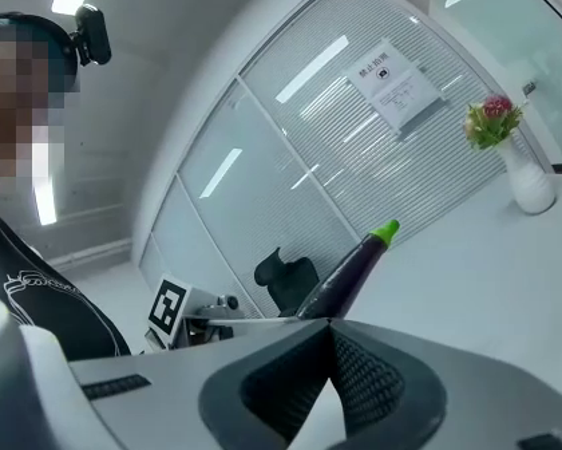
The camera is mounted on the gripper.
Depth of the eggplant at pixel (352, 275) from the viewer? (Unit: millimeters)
Depth: 176 mm.
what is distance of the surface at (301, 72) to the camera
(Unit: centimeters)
Looks like 115.5 cm.
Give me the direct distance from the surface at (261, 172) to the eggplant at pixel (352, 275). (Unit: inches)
Roughly 54.5 in in a straight line.
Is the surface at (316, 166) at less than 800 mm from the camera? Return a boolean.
false
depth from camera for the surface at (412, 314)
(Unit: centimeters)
Estimated at 39.8 cm.
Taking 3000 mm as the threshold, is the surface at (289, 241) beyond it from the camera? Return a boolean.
false
